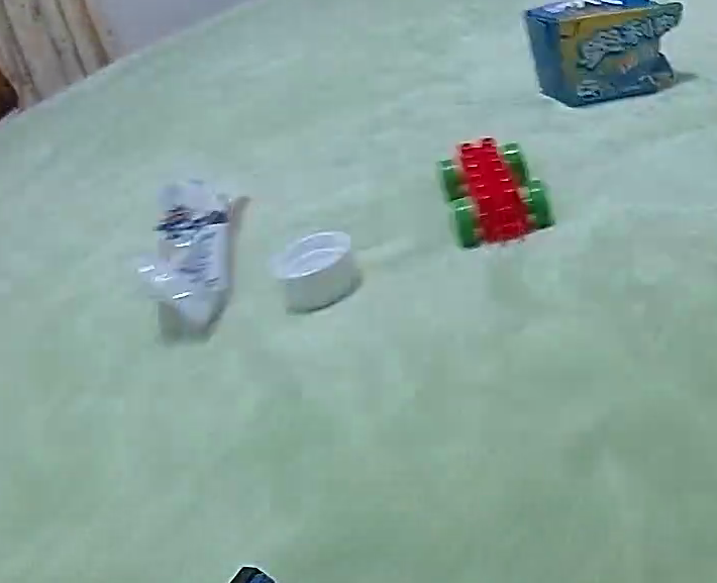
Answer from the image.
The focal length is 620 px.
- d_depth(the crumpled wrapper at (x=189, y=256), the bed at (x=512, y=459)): 12.7 centimetres
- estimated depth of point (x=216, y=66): 82.4 centimetres
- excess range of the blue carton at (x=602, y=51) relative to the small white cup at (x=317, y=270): 8.4 centimetres
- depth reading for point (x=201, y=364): 24.5 centimetres
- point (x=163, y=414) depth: 22.8 centimetres
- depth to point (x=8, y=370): 31.7 centimetres
